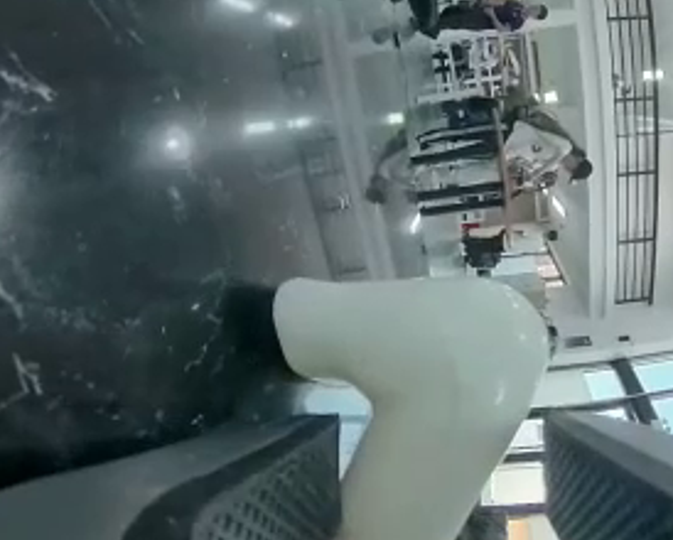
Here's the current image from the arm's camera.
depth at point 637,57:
3970 millimeters
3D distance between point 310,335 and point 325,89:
123 millimeters
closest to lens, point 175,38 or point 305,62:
point 175,38
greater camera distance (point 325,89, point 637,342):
point 637,342
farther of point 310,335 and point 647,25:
point 647,25
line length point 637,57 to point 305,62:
6786 millimeters
